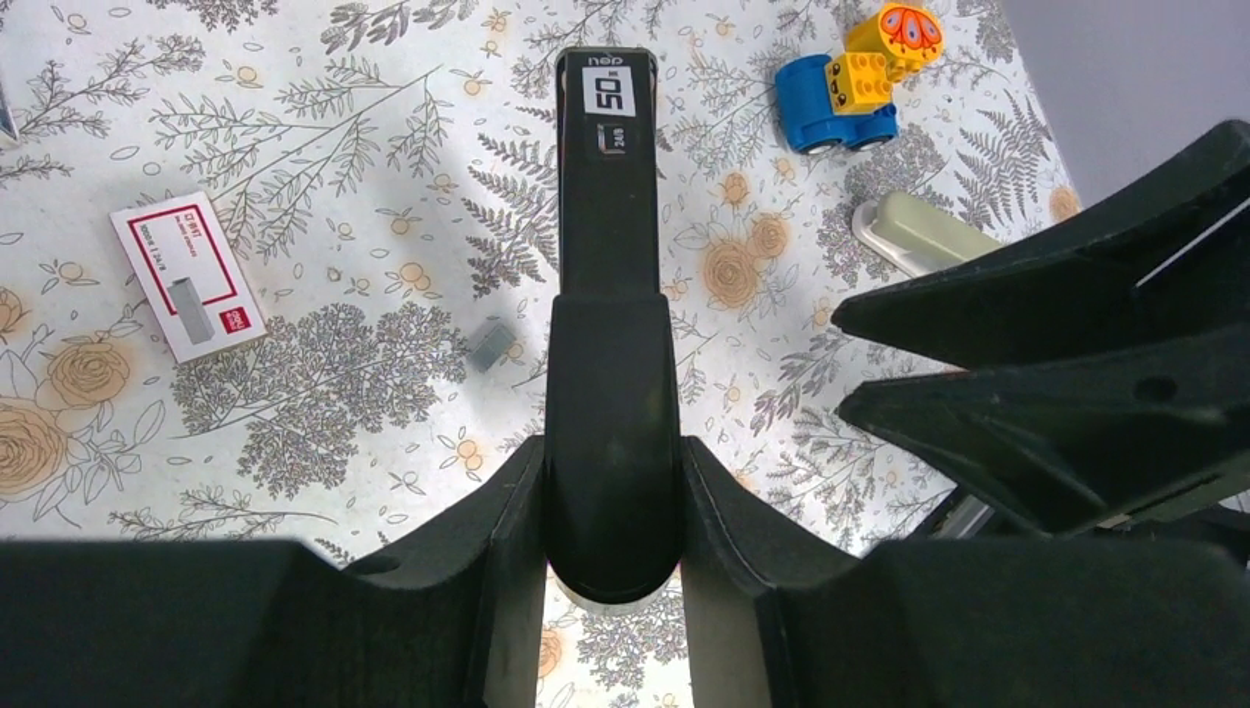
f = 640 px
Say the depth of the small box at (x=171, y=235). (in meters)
Its depth is about 0.27 meters.

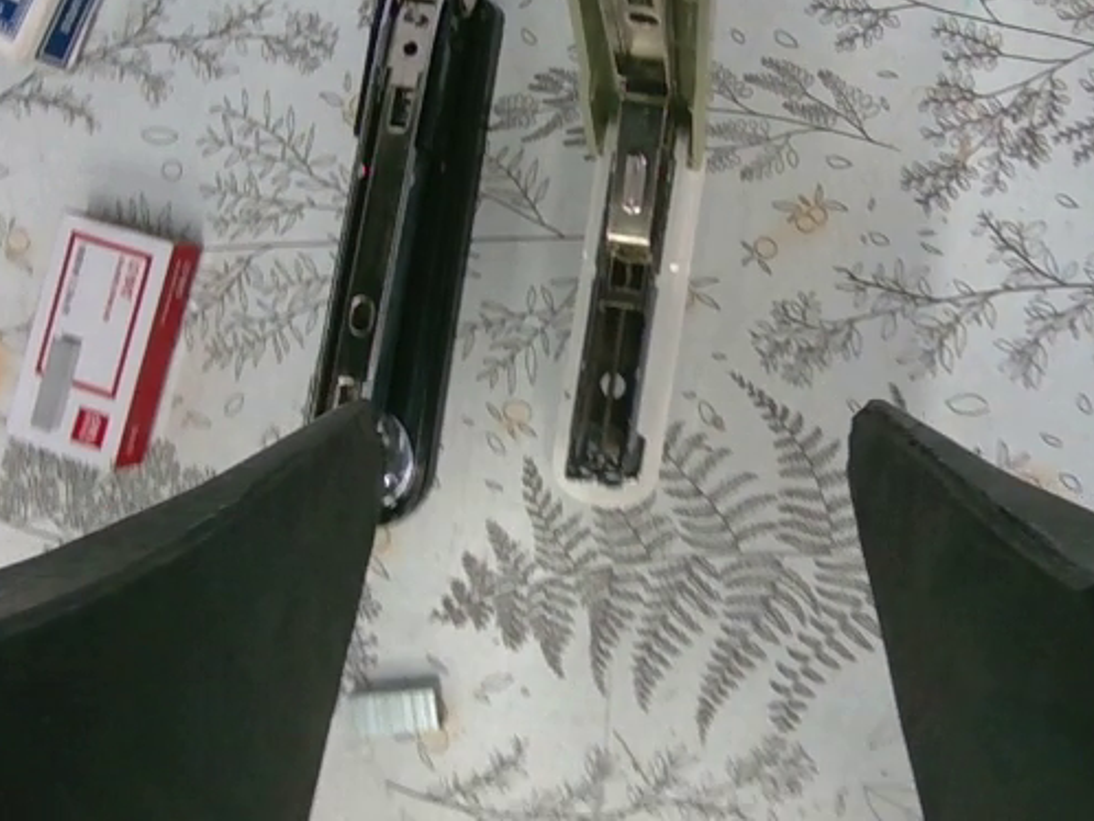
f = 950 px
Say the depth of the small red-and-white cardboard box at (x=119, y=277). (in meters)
Its depth is about 0.27 meters.

